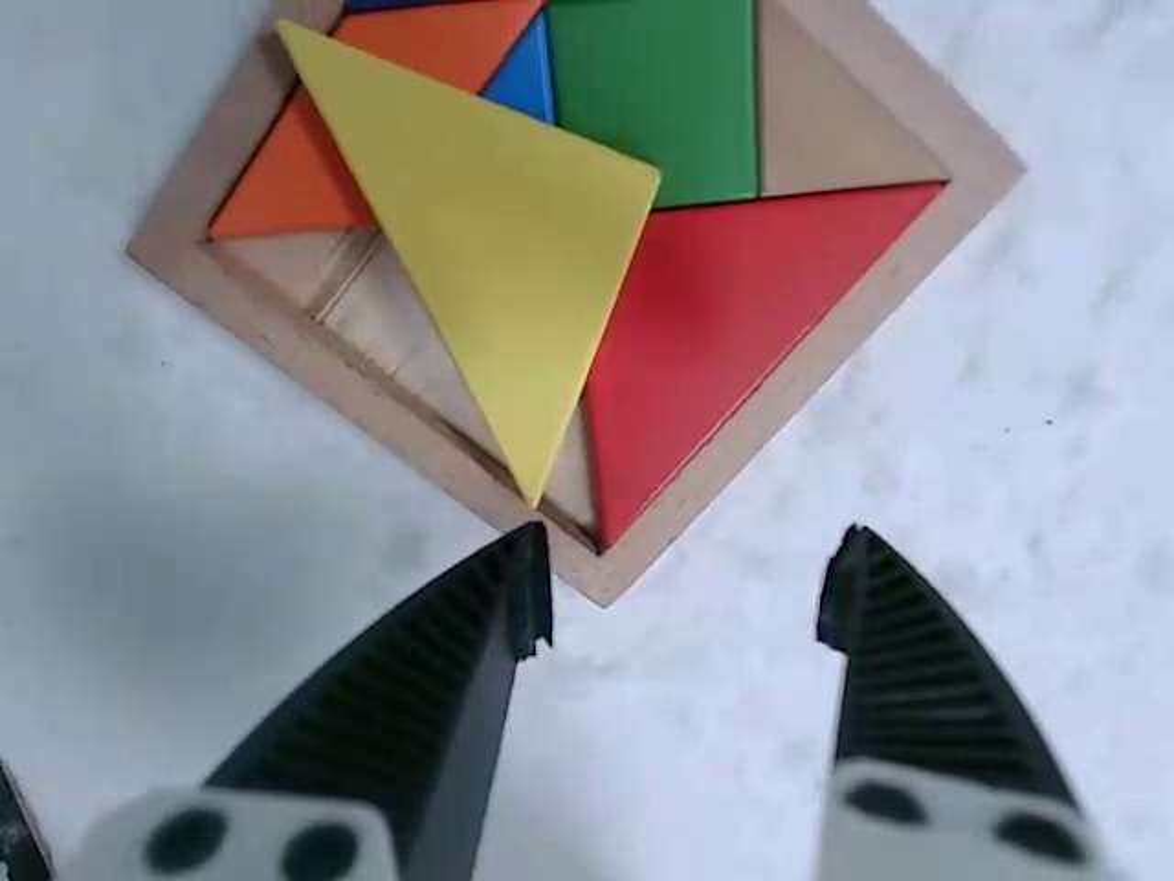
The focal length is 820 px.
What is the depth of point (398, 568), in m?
0.19
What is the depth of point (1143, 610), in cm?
18.9
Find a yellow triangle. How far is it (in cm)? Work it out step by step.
Location: (510, 219)
Edges: (406, 263), (613, 153)
Apparent span = sqrt((613 - 406)^2 + (263 - 153)^2) = 234 px
Actual span ≈ 4.2 cm
Depth = focal length * actual span / apparent span = 820 * 4.2 / 234 = 14.7 cm
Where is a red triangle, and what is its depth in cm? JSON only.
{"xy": [730, 283], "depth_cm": 15.8}
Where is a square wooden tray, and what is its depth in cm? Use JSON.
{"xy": [323, 301], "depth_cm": 16.8}
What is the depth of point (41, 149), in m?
0.16
